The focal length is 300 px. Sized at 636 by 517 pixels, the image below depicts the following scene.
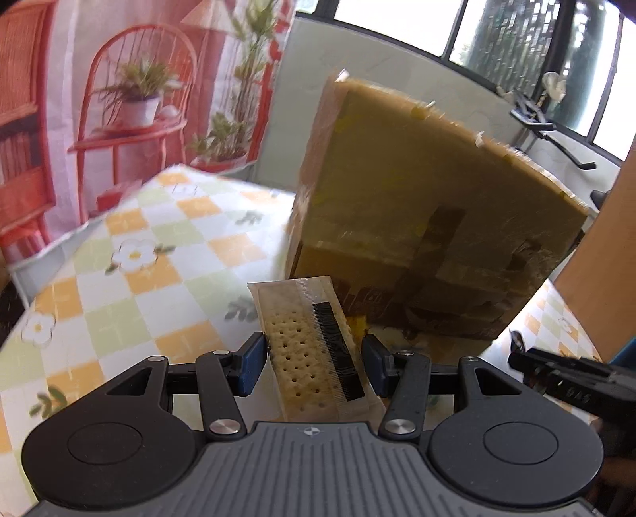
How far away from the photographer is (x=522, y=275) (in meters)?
0.267

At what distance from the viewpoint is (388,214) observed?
0.736ft

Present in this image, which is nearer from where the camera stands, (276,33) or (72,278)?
(72,278)

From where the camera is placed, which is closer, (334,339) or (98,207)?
(334,339)

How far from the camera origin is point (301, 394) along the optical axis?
0.122m

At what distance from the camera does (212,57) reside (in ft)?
2.616

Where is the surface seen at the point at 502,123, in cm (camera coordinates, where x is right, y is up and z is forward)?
(114.1, 89.3, 137.8)

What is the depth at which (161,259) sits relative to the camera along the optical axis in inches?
11.65

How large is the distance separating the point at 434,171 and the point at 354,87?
85mm

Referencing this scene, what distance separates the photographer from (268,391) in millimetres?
221

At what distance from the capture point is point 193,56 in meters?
0.727

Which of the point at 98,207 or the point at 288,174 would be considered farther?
the point at 288,174

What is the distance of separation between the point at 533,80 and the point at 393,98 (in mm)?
2184

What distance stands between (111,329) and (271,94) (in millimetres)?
1326

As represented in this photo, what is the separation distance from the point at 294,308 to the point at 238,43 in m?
1.157

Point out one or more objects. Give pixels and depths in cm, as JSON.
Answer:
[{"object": "cracker pack", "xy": [313, 350], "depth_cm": 13.8}]

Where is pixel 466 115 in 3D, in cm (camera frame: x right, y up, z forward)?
(87.8, 90.1, 139.1)

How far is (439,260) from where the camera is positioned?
0.249m
